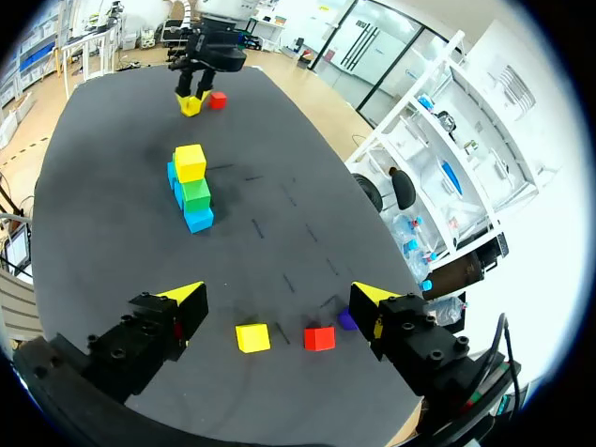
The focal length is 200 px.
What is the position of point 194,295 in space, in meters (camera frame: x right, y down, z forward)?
(-0.049, 0.035, 0.082)

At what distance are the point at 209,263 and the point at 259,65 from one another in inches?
122.94

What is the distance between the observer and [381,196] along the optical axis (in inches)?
52.64

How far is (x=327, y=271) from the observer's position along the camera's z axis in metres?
0.308

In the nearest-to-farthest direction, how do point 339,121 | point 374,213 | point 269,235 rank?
point 269,235 → point 374,213 → point 339,121

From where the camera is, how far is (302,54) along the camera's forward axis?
8.696 feet

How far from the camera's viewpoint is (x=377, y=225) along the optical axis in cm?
43.0

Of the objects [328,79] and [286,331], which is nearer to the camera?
[286,331]

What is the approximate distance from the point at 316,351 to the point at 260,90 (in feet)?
2.102

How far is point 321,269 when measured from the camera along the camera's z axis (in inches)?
12.01

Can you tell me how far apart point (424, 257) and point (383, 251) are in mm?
942

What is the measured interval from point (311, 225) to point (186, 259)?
0.204 m

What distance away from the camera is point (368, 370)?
0.832 ft

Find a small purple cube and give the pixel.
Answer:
(347, 318)

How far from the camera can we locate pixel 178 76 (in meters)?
0.364

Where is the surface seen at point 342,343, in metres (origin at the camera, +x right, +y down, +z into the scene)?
(0.070, 0.184, 0.260)

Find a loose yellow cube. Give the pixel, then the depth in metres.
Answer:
(252, 337), 0.183 metres

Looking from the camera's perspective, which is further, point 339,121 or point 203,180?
point 339,121

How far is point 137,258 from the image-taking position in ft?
0.594
